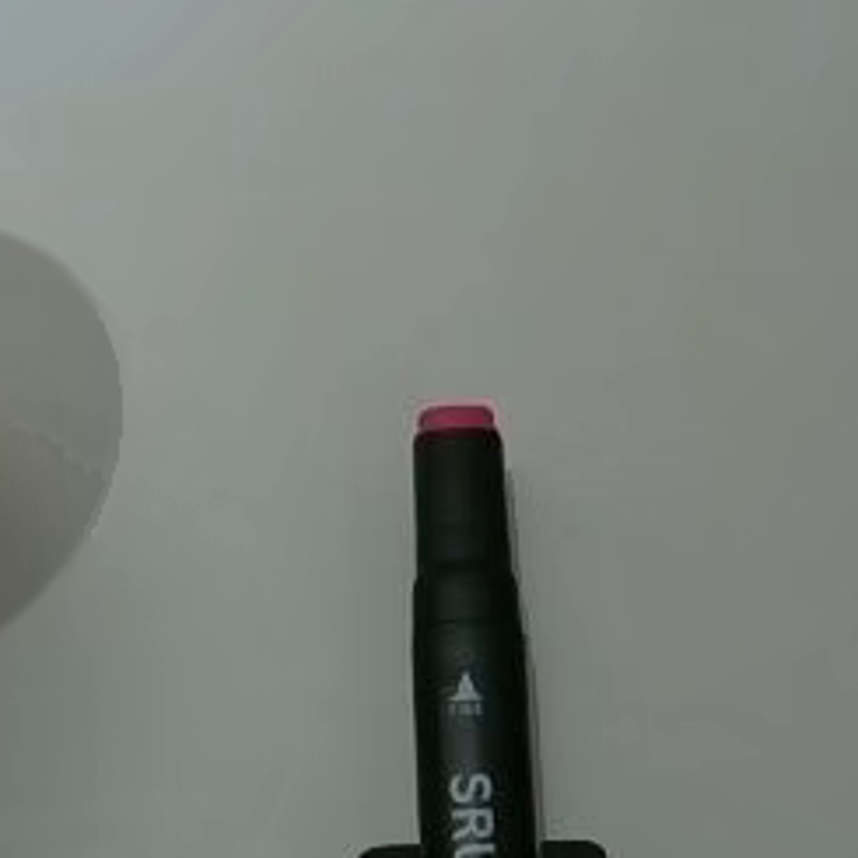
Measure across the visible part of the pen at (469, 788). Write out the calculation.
Actual size ~ 1.4 cm
Edge pixels: (418, 792), (533, 784)
Size in pixels = sqrt((533 - 418)**2 + (792 - 784)**2) = 115 px
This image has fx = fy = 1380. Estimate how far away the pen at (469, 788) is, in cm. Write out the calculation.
Depth = focal length * actual size / size in pixels = 1380 * 1.4 / 115 = 16.8 cm
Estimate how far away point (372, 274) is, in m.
0.244
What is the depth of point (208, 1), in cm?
27.7
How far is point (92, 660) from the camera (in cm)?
21.1
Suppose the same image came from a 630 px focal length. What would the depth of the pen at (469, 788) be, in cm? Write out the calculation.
Depth = focal length * actual size / size in pixels = 630 * 1.4 / 115 = 7.7 cm
